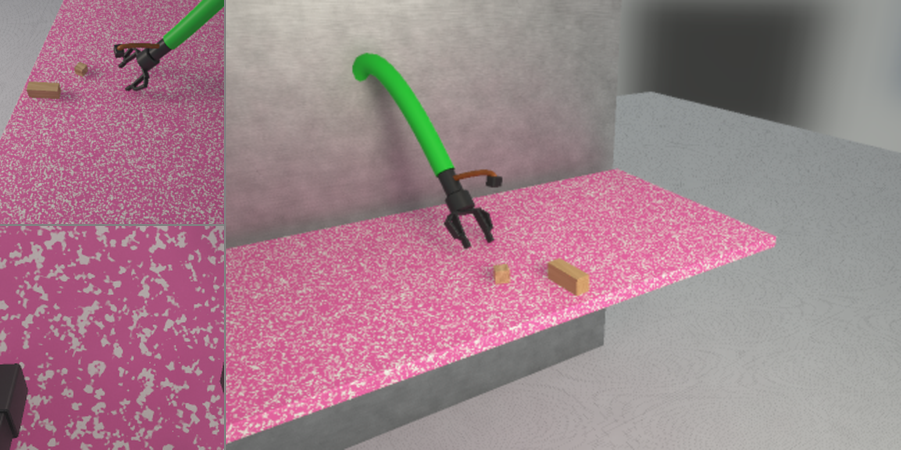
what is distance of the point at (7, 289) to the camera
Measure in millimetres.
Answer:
That's 150 millimetres.
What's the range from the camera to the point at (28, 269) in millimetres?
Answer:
Close to 151 millimetres.
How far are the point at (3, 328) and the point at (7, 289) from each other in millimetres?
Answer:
That's roughly 17 millimetres.
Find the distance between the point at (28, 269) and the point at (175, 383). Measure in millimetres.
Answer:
Just about 82 millimetres.
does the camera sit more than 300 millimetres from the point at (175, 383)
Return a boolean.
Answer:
false
